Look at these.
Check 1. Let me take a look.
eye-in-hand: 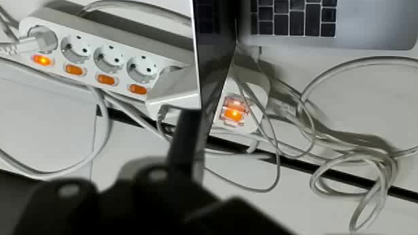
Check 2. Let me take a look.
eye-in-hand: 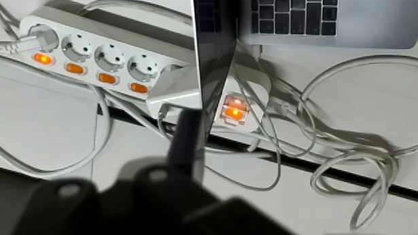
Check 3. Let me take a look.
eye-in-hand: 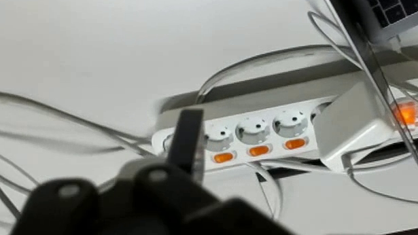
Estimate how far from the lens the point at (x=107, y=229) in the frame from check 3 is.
approximately 4.5 inches
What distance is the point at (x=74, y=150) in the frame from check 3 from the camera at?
approximately 25.5 inches
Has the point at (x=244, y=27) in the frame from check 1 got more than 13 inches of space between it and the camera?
yes
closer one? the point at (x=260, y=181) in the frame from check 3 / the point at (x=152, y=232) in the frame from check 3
the point at (x=152, y=232) in the frame from check 3
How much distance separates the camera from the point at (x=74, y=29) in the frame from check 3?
approximately 21.2 inches
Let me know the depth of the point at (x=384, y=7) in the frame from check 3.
approximately 19.2 inches
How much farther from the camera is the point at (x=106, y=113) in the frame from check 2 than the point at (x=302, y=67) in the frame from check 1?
3.9 inches
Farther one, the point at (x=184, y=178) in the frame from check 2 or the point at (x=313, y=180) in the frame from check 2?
the point at (x=313, y=180) in the frame from check 2
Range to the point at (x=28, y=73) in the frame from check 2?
approximately 28.1 inches
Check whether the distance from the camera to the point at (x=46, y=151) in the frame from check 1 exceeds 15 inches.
yes
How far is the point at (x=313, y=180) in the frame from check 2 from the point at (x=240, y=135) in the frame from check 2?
approximately 4.7 inches
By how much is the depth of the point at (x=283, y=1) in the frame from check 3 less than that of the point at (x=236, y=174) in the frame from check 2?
9.4 inches
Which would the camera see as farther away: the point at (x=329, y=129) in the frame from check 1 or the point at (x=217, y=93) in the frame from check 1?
the point at (x=329, y=129) in the frame from check 1
